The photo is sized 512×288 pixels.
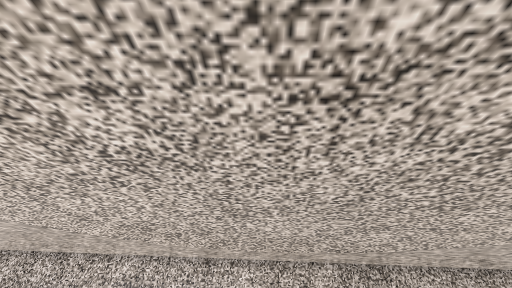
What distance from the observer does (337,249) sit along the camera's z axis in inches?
33.54

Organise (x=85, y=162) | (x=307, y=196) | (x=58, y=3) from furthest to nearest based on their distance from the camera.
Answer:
(x=307, y=196), (x=85, y=162), (x=58, y=3)

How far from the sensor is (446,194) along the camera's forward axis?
445mm

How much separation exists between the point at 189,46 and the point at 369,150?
25.3cm

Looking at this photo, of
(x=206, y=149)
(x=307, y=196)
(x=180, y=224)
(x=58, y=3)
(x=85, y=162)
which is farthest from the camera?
(x=180, y=224)

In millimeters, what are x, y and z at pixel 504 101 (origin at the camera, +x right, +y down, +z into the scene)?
(242, -41, 253)

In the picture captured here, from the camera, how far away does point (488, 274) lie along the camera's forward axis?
3.370 ft

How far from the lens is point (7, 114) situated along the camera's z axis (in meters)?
0.305

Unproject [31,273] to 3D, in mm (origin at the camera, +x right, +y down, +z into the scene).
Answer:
(-941, 543, 1092)

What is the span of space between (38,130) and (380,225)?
66.7 cm

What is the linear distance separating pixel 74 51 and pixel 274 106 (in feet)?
0.614

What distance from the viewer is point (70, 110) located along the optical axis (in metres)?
0.294

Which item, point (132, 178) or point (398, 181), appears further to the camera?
point (132, 178)

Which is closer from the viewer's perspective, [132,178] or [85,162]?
[85,162]

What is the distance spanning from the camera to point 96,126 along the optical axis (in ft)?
1.045

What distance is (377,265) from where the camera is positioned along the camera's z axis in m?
1.059

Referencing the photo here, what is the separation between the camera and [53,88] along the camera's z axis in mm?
265

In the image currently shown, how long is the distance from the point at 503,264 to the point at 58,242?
63.98 inches

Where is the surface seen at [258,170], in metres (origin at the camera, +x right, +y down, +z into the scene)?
(0.004, 0.041, 0.399)

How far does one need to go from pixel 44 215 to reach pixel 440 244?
3.501ft

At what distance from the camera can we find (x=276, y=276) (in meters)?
1.051

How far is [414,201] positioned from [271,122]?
35.2cm

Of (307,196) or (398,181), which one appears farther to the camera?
(307,196)
